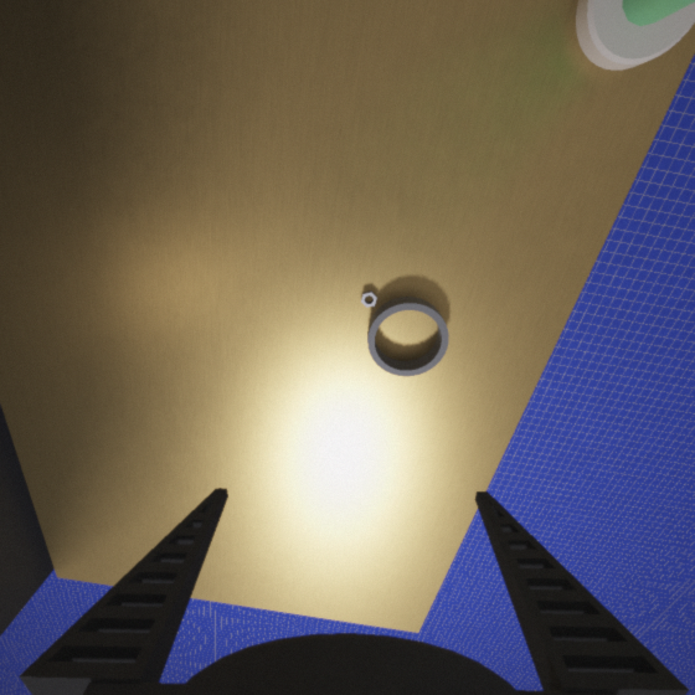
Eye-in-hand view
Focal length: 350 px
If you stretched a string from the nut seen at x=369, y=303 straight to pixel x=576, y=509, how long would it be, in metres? around 1.875 m
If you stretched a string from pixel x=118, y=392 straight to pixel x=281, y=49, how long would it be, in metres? around 0.449 m
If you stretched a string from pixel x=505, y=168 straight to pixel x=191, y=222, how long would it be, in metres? around 0.327 m
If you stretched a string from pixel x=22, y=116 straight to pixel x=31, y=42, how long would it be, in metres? around 0.064 m
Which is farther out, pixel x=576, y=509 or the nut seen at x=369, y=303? pixel x=576, y=509
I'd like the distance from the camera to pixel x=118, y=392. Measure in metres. around 0.483 m
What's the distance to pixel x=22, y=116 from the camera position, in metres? around 0.344 m
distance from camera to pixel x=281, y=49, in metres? around 0.311 m
